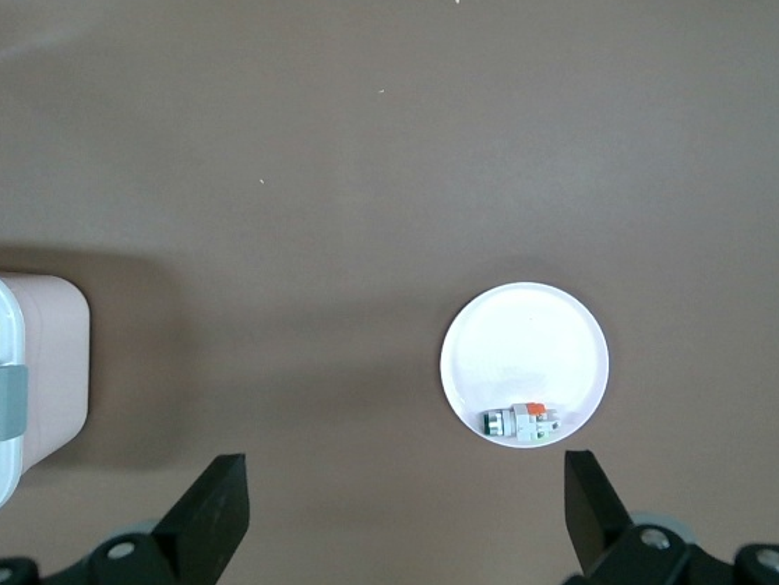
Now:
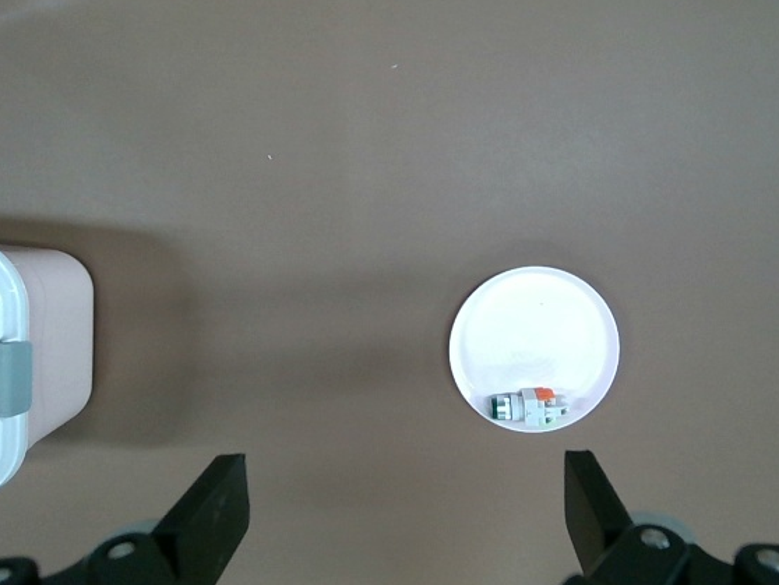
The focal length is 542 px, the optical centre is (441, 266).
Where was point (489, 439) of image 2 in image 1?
[482, 455]
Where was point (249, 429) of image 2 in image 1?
[244, 450]
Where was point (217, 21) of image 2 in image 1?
[209, 51]
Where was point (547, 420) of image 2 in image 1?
[539, 435]
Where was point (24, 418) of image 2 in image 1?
[19, 441]
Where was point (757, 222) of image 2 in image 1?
[740, 235]
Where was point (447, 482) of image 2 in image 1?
[442, 499]
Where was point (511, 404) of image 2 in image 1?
[503, 419]
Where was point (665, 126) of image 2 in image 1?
[646, 143]
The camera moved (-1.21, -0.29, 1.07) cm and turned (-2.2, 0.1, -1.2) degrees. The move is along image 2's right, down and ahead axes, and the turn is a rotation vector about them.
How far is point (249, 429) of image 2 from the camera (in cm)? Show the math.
In image 1: (244, 450)
Lens distortion: small
Without the rotation = (244, 450) rotated by (2.2, -0.1, 1.2) degrees = (242, 423)
Disparity in x = 242 - 249 = -7 px, too small to triangulate
Depth ≈ 62.0 cm
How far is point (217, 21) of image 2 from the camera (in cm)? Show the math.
In image 1: (209, 51)
Lens distortion: small
Without the rotation = (209, 51) rotated by (2.2, -0.1, 1.2) degrees = (209, 21)
Disparity in x = 209 - 217 = -8 px, too small to triangulate
Depth ≈ 57.7 cm
